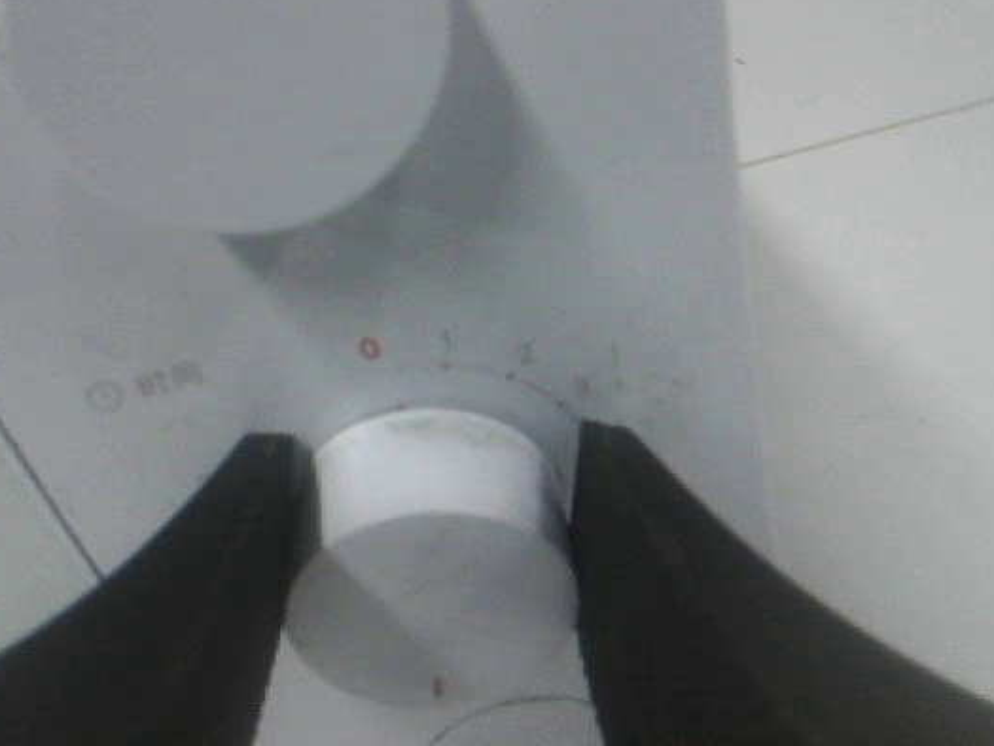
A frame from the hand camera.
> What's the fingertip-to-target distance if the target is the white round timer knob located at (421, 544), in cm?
1.4 cm
